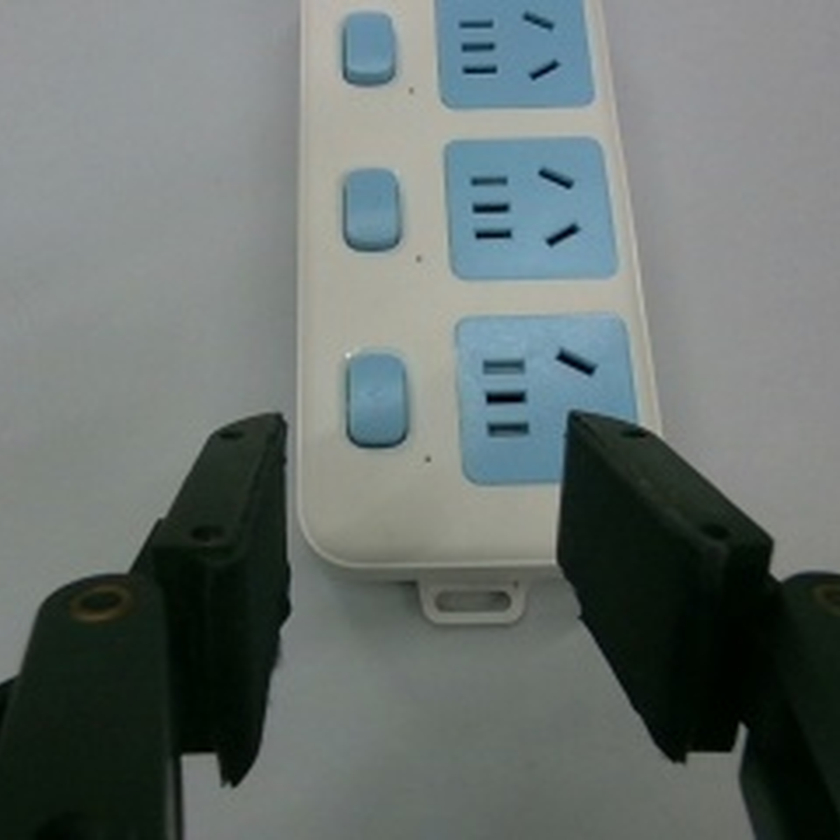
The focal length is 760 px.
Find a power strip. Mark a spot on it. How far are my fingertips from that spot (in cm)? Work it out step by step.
Where the fingertips would meet: at (428, 470), depth ≈ 11.4 cm
Power strip: at (470, 285), depth ≈ 15.5 cm
Ahead = object depth − fingertip depth = 15.5 − 11.4 = 4.1 cm
Right of the fingertips ≈ 1.2 cm
Down from the fingertips ≈ -3.5 cm
Distance = √(ahead² + right² + down²) = √(4.1² + 1.2² + (-3.5)²) = 5.5 cm
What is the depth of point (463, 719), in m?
0.16
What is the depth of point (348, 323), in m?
0.15
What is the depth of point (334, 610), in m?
0.17
